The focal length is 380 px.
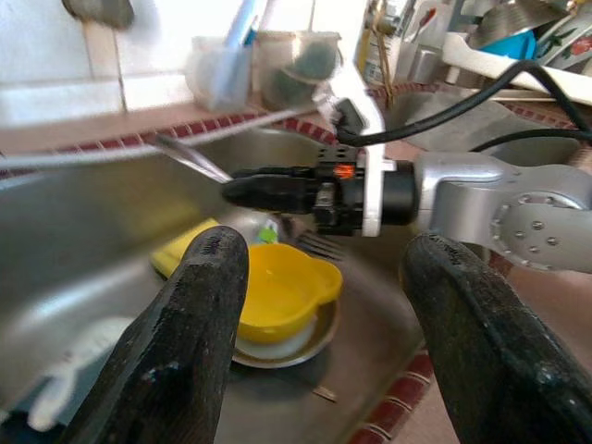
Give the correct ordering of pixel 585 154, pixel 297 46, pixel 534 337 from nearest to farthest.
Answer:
pixel 534 337, pixel 297 46, pixel 585 154

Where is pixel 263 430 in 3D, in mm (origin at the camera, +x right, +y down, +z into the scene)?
(-28, 177, 308)

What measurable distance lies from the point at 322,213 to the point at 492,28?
2.645ft

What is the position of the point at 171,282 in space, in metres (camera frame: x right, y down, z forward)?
(-0.025, 0.013, 0.074)

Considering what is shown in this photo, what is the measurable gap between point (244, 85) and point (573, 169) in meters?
0.360

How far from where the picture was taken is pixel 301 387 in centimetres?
34.5

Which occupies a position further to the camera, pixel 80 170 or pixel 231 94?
pixel 231 94

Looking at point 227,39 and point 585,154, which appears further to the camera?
point 585,154

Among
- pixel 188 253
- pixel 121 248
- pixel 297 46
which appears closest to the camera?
pixel 188 253

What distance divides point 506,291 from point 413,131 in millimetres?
144

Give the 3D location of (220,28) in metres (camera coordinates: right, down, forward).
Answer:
(-0.097, -0.241, 0.471)

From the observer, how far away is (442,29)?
0.786 meters

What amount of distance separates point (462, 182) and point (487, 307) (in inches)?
6.82

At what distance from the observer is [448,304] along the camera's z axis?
0.079m

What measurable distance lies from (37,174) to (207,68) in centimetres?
21.4

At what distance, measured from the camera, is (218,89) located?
0.442 m

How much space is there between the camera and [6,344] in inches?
11.86

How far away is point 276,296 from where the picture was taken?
0.371 meters

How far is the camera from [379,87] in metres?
0.704

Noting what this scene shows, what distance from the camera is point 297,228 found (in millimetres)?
515

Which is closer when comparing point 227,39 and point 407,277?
point 407,277

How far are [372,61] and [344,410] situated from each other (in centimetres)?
59.5

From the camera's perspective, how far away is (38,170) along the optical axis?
308 mm
